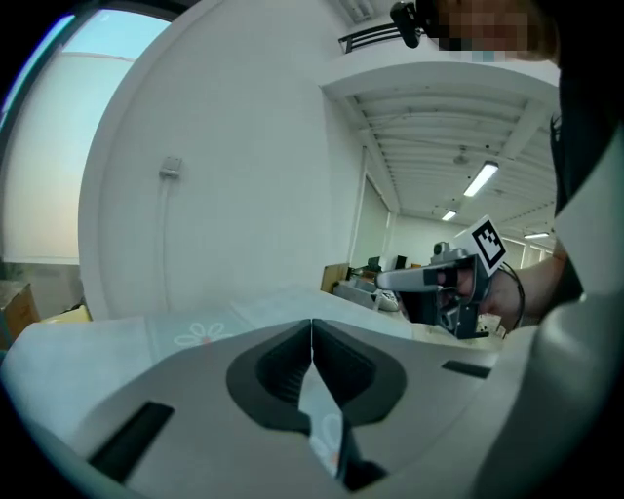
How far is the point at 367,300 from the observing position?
149.1 cm

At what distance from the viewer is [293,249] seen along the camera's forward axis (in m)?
1.11

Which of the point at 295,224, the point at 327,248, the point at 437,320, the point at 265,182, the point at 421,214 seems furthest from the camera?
the point at 421,214

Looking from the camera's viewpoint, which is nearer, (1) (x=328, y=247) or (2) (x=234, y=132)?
(2) (x=234, y=132)

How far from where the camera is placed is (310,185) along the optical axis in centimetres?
111.9

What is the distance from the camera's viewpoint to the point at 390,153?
79.06 inches

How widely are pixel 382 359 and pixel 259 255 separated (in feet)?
2.94

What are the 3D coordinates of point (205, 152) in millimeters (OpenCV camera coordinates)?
(-480, -431, 513)

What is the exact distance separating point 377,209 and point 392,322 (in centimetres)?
324.3

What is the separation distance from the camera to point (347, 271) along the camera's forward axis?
1834mm

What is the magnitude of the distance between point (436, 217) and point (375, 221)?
2.36 m

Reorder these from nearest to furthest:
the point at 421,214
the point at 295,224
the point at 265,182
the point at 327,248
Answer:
the point at 265,182 → the point at 295,224 → the point at 327,248 → the point at 421,214

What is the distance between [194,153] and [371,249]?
3.63 metres

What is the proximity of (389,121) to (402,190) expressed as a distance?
87.03 inches

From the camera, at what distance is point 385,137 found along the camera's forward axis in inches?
67.00

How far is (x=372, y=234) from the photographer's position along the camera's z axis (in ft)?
10.73

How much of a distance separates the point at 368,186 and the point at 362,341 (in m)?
2.94

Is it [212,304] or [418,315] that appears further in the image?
[212,304]

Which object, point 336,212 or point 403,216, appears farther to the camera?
point 403,216

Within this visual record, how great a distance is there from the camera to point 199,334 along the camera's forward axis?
292 mm

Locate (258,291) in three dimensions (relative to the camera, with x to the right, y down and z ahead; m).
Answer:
(-0.344, 0.297, 0.920)

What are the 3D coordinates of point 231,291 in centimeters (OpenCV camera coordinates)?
(-45.3, 25.7, 76.3)

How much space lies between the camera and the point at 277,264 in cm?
100.9
